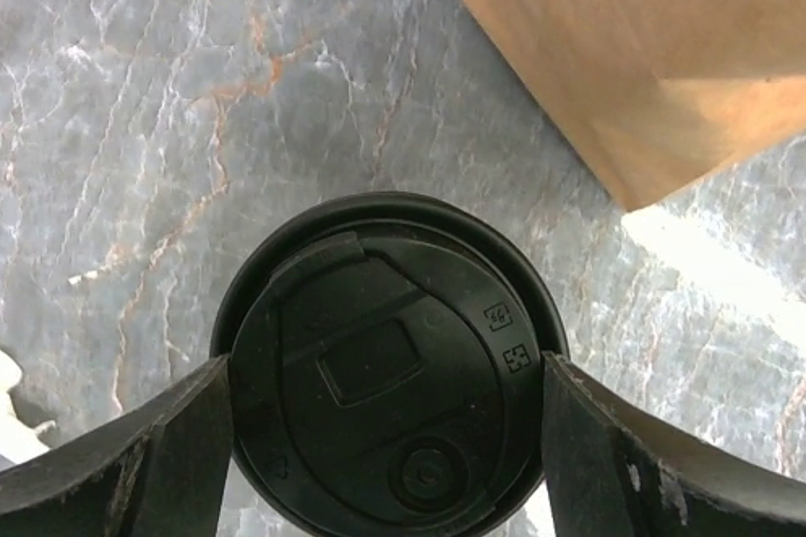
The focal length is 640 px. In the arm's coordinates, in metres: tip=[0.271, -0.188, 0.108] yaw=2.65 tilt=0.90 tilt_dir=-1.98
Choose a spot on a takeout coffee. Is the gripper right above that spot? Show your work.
Takeout coffee: at (383, 438)
Where the gripper would land: (388, 372)
Error right in the picture ≈ 0.000 m
Error up in the picture ≈ -0.015 m
Picture right, in the arm's axes = (cos(yaw), sin(yaw)) = (cos(2.65), sin(2.65)) = (-0.882, 0.472)
Picture up, in the arm's axes = (-sin(yaw), cos(yaw)) = (-0.472, -0.882)
Move = error right · picture right + error up · picture up = 0.000 · (-0.882, 0.472) + (-0.015) · (-0.472, -0.882) = (0.007, 0.013) m
Goal = tip + move = (0.271, -0.188) + (0.007, 0.013) = (0.278, -0.175) m
Distance to move = √(0.007² + 0.013²) = 0.015 m
Lined up (within 0.02 m)? 0.015 < 0.02, so yes
